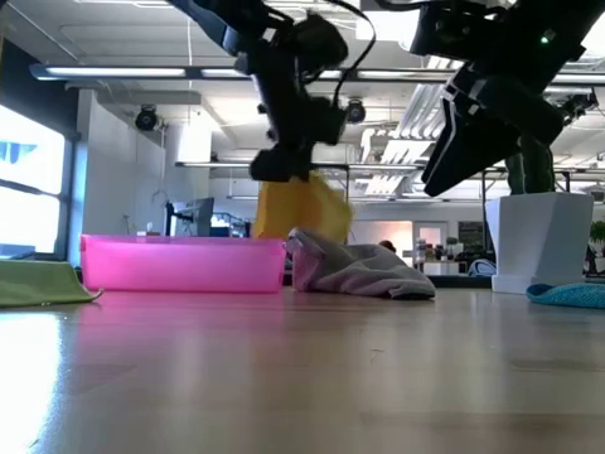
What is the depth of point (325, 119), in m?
0.559
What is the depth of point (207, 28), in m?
0.525
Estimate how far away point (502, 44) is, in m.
0.288
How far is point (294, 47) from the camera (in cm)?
53.1
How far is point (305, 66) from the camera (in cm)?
55.0
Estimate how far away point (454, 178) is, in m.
0.329
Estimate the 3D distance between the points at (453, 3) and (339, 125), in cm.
29.2
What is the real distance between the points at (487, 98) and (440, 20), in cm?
7.4
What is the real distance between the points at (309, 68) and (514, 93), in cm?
37.5
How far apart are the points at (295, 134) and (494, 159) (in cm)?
32.1
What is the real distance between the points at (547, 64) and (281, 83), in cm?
32.7
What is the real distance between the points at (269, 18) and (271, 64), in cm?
5.7
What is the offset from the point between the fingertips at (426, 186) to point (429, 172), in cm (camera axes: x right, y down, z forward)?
0.5, -1.4, 1.2
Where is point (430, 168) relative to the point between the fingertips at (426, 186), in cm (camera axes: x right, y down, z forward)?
0.6, -1.7, 1.1
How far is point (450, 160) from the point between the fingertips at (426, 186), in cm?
4.5
